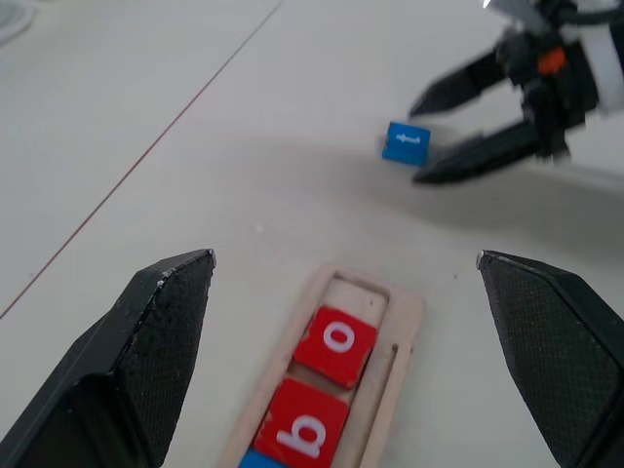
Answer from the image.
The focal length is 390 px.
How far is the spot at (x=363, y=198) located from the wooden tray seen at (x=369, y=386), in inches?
4.5 inches

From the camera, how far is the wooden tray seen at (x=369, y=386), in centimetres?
17.2 centimetres

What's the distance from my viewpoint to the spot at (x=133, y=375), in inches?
2.4 inches

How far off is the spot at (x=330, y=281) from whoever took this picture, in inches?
8.0 inches

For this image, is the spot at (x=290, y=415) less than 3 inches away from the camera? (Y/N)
N

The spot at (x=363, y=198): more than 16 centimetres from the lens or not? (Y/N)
Y

